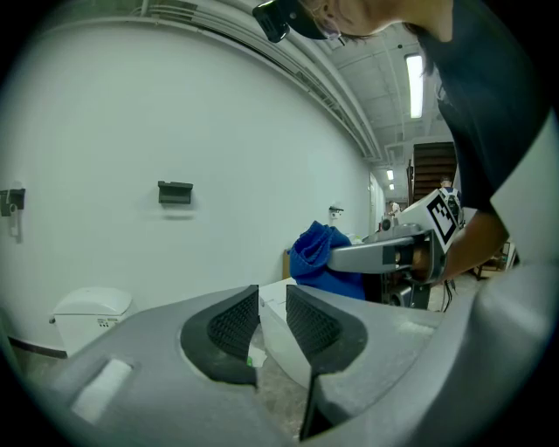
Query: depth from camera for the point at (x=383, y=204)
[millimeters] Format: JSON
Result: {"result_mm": 4996}
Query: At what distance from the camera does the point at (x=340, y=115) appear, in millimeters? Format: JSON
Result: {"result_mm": 1715}
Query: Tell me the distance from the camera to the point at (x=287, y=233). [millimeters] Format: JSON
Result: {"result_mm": 1162}
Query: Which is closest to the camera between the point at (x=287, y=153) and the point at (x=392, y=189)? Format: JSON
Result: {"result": "point at (x=287, y=153)"}
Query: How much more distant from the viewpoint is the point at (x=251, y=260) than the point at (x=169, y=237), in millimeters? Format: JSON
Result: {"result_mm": 340}
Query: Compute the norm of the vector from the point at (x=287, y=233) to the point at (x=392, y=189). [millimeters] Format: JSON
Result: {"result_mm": 5435}
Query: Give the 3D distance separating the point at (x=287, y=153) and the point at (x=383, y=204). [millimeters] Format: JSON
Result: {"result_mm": 6115}
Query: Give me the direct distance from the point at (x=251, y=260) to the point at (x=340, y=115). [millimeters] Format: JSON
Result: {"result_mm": 2510}
